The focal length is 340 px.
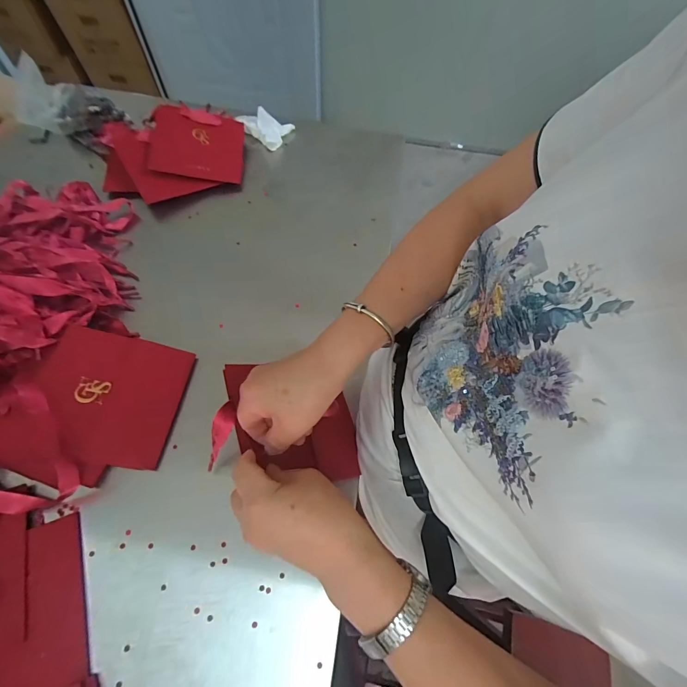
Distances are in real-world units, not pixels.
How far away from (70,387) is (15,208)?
0.31 m

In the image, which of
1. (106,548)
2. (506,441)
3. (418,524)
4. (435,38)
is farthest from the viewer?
(435,38)

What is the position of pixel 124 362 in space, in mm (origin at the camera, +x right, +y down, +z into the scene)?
(-256, 22, 401)

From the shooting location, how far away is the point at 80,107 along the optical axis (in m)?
0.59

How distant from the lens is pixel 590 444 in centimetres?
14.8

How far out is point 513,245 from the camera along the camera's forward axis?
201 mm

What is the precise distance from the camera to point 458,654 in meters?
0.21

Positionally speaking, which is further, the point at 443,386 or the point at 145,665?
the point at 145,665

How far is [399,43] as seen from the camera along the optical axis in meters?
0.38

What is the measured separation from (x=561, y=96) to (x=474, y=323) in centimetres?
48.6

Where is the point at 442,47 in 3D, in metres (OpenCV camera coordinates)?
(0.116, -0.345, 0.400)

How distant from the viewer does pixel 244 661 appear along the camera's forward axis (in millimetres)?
314

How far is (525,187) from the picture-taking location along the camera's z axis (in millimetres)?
266

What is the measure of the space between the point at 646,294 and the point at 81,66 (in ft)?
8.81

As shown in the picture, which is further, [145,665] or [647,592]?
[145,665]

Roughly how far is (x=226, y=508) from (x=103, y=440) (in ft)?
0.50

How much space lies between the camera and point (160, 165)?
0.55 metres

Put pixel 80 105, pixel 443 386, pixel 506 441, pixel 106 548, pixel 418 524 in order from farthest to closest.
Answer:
pixel 80 105 > pixel 106 548 > pixel 418 524 > pixel 443 386 > pixel 506 441

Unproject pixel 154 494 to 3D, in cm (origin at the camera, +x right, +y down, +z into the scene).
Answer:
(-20.4, 16.3, 37.1)

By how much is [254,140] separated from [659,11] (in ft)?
1.99

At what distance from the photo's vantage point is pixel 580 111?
23.5 cm

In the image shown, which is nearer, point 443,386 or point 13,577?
point 443,386

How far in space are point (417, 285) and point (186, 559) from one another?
0.35 m
